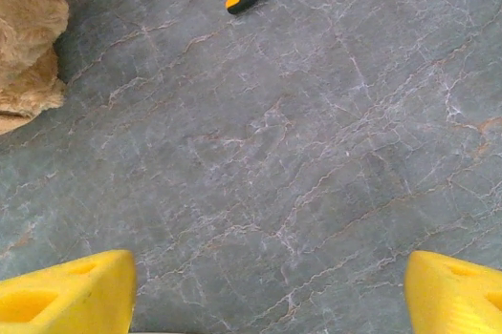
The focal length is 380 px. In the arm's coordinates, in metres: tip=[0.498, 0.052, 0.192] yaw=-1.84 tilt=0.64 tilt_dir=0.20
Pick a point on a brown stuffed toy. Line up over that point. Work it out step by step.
Brown stuffed toy: at (13, 7)
Going straight down, the gripper lands at: (350, 205)
Gap right in the picture ≈ -0.172 m
Gap up in the picture ≈ 0.116 m
Picture right, in the arm's axes = (cos(yaw), sin(yaw)) = (cos(-1.84), sin(-1.84)) = (-0.266, -0.964)
Picture up, in the arm's axes = (-sin(yaw), cos(yaw)) = (0.964, -0.266)
Move = gap right · picture right + gap up · picture up = -0.172 · (-0.266, -0.964) + 0.116 · (0.964, -0.266) = (0.158, 0.135) m
Target = tip + move = (0.498, 0.052) + (0.158, 0.135) = (0.656, 0.187) m
Distance to move = √(0.158² + 0.135²) = 0.208 m
Lined up before the move (within 0.02 m)? 0.208 ≥ 0.02, so no
